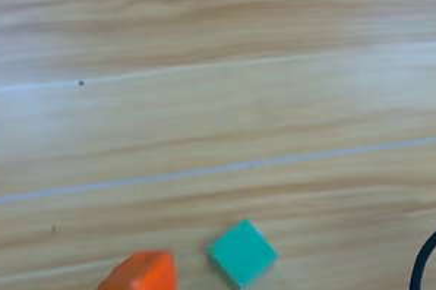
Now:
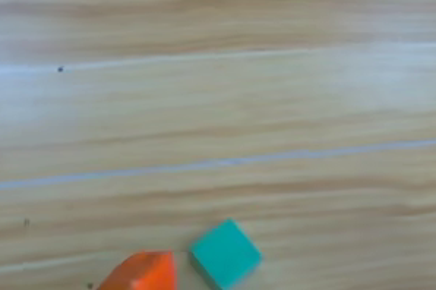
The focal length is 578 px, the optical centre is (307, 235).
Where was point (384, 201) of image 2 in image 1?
[393, 197]
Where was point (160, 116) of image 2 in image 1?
[175, 124]
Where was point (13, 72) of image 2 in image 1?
[36, 88]
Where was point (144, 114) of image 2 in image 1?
[160, 123]
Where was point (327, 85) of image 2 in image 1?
[334, 88]
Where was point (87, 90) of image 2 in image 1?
[105, 101]
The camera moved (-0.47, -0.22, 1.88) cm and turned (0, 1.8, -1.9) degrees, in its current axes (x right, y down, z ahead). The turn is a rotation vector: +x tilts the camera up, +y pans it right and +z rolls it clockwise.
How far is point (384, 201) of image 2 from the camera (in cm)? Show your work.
Match in image 1: (393, 197)
Lens distortion: small
Without the rotation = (393, 197) rotated by (0, -1.8, 1.9) degrees = (376, 200)
Parallax in x = 376 − 384 = -8 px, too small to triangulate
Depth ≈ 50.9 cm
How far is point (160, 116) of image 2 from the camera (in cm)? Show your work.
Match in image 1: (175, 124)
Lens distortion: small
Without the rotation = (175, 124) rotated by (0, -1.8, 1.9) degrees = (160, 119)
Parallax in y = 119 − 116 = 3 px, too small to triangulate
Depth ≈ 48.7 cm
